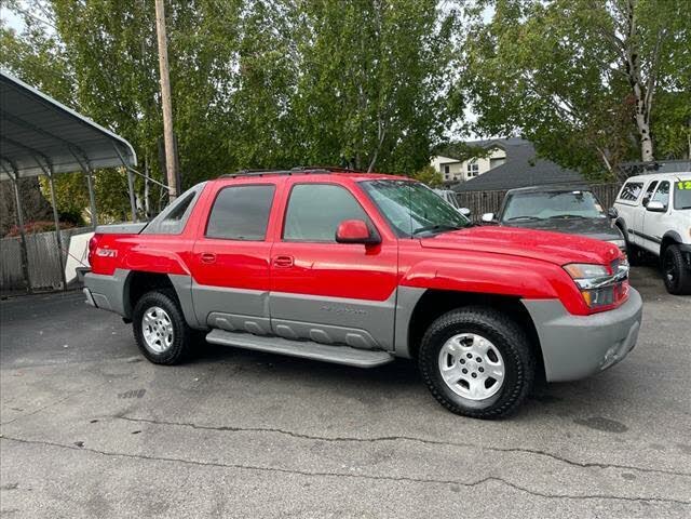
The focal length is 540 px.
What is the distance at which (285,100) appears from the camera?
49.2ft

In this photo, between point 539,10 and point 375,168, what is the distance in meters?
5.76

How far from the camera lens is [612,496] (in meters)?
2.95

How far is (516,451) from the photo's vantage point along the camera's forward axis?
3506 millimetres

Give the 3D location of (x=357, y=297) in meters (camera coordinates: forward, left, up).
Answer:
(4.26, -0.10, -0.30)

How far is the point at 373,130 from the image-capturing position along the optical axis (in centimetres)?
1448

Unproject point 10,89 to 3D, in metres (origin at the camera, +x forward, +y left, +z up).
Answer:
(8.18, 5.05, 2.56)

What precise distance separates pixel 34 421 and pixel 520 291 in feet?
13.3

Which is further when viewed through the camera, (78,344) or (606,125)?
(606,125)

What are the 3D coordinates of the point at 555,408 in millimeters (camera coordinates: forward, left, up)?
(4121, -1594, -1127)

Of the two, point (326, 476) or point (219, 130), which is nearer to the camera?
point (326, 476)

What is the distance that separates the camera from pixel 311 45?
13898 mm

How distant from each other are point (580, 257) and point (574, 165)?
1562cm

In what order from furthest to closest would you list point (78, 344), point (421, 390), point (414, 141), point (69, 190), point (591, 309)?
point (69, 190), point (414, 141), point (78, 344), point (421, 390), point (591, 309)

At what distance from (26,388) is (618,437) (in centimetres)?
529

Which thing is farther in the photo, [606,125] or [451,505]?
[606,125]

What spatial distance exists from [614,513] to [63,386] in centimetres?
490

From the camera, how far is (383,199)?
4547 millimetres

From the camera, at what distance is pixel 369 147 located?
47.5 ft

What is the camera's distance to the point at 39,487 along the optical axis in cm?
346

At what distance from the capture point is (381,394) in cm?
459

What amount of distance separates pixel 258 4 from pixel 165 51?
15.7ft

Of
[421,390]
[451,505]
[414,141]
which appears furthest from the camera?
[414,141]
